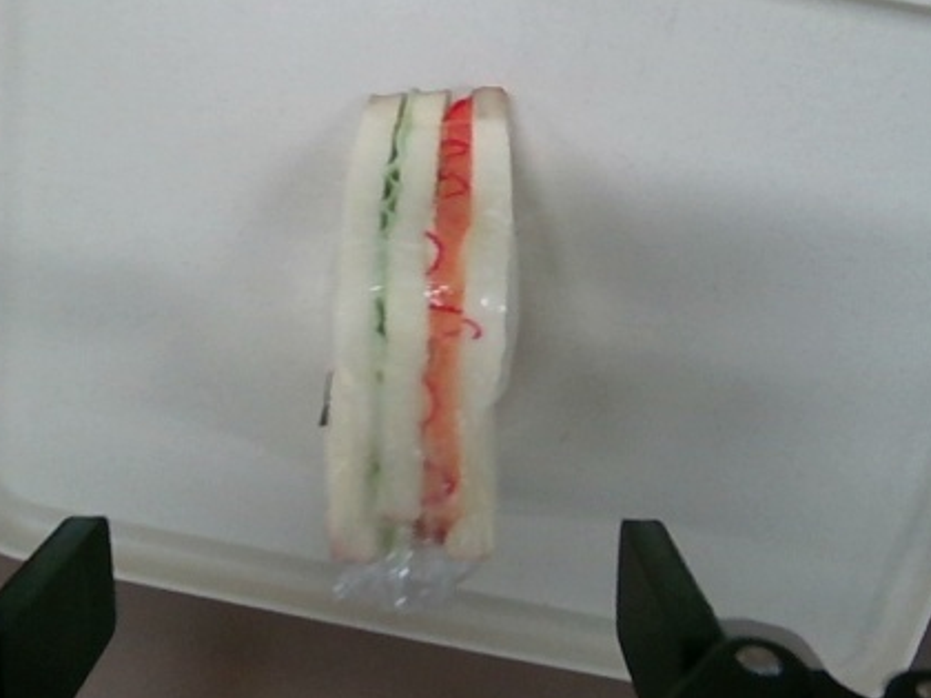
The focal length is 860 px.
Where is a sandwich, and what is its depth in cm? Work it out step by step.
Position in the image: (426, 335)
Edges: (330, 339), (509, 352)
Size in the image = √((509 - 330)² + (352 - 339)²) = 179 px
Real size ≈ 4.7 cm
Distance = focal length × real size / size in the image = 860 × 4.7 / 179 = 22.6 cm
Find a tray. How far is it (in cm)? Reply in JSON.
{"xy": [788, 247], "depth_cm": 29.3}
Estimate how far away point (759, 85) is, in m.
0.280
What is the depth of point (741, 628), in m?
0.335
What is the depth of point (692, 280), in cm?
29.9
